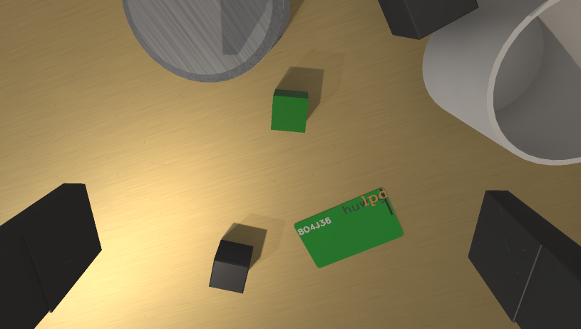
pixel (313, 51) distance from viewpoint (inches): 10.4
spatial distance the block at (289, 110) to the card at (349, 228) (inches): 5.0
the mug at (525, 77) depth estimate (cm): 26.3
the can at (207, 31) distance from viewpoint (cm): 14.5
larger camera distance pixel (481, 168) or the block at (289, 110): pixel (481, 168)
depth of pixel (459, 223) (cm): 31.6
